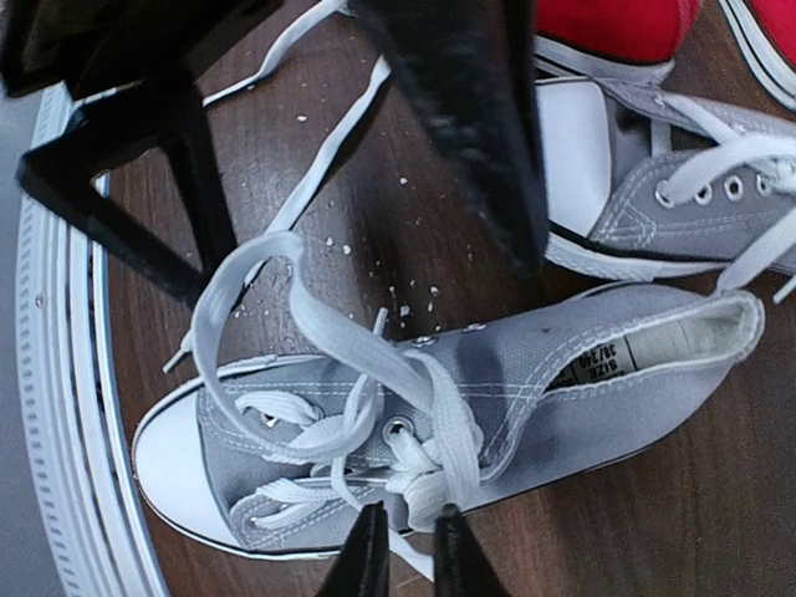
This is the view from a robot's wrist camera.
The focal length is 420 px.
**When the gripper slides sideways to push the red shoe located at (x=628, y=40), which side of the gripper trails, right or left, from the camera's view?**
left

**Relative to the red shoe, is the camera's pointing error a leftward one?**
yes

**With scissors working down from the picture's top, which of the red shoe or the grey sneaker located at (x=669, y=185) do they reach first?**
the red shoe

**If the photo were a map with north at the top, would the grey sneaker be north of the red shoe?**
no

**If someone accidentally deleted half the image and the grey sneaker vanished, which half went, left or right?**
right

